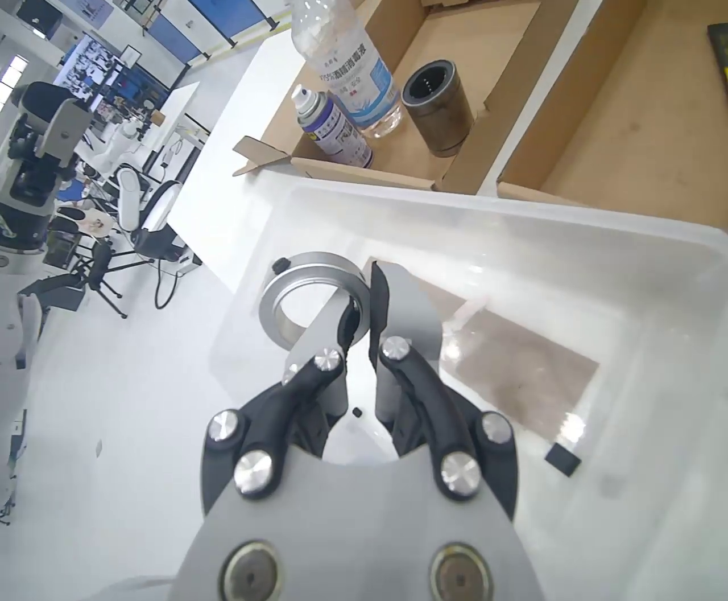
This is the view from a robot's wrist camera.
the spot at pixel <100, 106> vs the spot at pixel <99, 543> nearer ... The spot at pixel <99, 543>
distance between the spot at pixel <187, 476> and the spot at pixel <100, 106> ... 4.60 meters
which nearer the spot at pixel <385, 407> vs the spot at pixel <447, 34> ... The spot at pixel <385, 407>
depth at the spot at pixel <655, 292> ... 0.16 meters
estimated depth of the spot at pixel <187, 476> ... 1.43 meters
